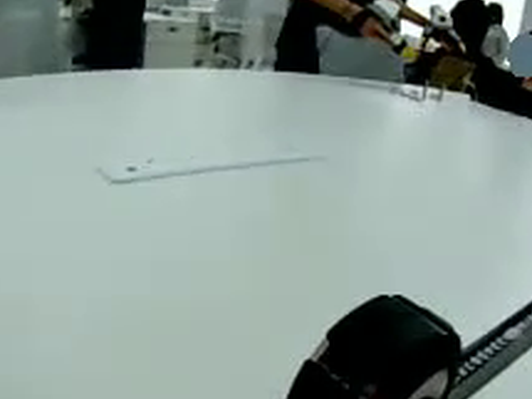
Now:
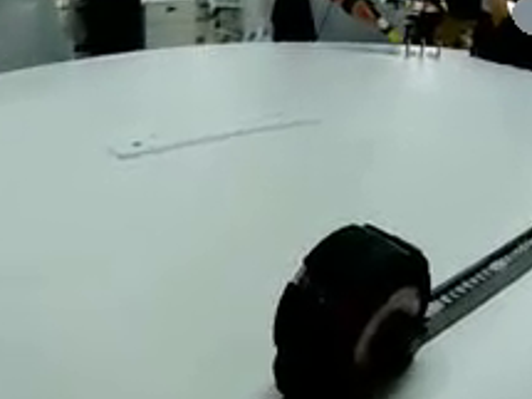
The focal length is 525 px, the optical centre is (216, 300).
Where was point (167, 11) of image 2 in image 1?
[168, 31]
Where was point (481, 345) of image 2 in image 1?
out of view
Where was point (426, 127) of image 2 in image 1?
[432, 173]
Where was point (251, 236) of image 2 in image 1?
[251, 284]
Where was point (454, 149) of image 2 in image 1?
[460, 199]
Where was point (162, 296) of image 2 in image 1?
[152, 347]
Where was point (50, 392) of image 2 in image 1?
out of view
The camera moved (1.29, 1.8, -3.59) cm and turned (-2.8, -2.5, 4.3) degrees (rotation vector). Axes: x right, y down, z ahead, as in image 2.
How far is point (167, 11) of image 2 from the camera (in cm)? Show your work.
In image 1: (168, 31)
Lens distortion: too large to triangulate
Depth by eye: about 314.6 cm
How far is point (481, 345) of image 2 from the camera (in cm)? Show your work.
In image 1: out of view, so can't triangulate
Depth by eye: about 31.4 cm
